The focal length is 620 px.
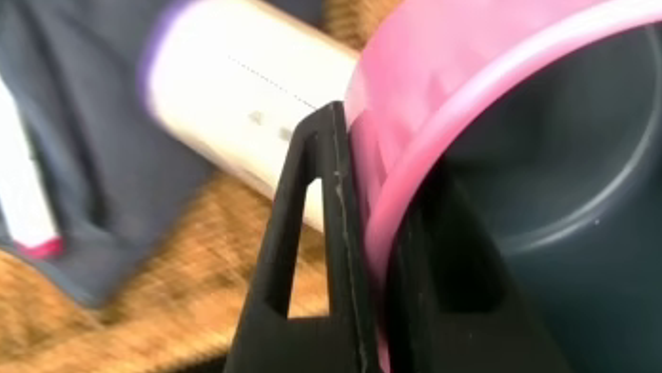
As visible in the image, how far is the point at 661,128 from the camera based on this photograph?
0.146 m

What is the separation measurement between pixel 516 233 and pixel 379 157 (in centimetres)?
7.7

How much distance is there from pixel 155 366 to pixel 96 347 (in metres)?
0.041

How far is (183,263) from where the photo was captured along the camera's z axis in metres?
0.266

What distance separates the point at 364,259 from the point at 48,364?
183mm

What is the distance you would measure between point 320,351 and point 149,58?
0.533 feet

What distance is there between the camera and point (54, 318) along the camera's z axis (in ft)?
0.827

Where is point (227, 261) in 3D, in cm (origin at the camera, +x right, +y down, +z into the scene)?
(-4.6, 3.3, 27.2)

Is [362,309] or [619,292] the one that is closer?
[362,309]

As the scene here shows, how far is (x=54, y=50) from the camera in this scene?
8.60 inches

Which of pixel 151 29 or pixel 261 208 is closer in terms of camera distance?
pixel 151 29

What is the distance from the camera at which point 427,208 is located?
0.101m

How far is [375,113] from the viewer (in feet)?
0.345

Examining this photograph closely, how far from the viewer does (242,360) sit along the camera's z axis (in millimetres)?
76

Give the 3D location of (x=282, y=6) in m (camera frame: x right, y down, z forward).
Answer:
(-0.021, -0.078, 0.262)

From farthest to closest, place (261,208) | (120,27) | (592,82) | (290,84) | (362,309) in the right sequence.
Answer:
(261,208), (120,27), (290,84), (592,82), (362,309)

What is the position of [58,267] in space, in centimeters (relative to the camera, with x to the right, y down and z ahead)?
(-10.7, 3.2, 23.8)

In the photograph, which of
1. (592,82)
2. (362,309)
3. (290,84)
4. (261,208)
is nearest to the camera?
(362,309)

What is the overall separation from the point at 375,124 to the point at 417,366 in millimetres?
42

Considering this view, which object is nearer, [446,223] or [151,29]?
[446,223]

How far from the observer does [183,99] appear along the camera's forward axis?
21.2cm

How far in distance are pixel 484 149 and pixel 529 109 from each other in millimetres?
14

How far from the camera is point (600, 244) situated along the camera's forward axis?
0.505ft
